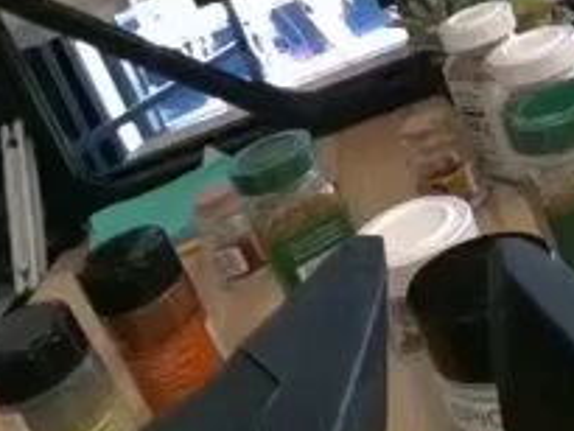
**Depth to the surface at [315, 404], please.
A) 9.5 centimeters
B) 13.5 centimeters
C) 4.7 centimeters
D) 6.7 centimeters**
D)

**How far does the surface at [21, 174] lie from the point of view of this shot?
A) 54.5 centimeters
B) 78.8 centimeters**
B)

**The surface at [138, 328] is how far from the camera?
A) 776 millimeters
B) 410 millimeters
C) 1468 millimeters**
B)

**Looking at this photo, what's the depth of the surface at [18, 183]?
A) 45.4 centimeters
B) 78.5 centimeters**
B)

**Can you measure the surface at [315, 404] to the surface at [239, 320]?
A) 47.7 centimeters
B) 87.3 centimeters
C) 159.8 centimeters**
A)

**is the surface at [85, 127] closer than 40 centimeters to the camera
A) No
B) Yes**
A)

